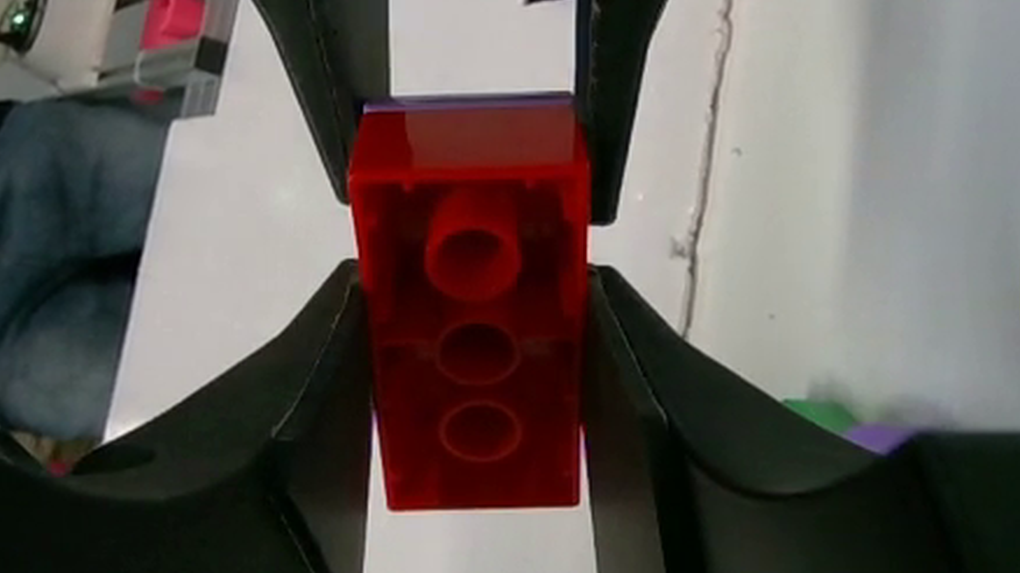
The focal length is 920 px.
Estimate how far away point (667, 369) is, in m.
0.098
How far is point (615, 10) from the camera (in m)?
0.117
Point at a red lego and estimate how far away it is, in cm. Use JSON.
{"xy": [466, 189], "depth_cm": 12.3}
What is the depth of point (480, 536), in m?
0.430
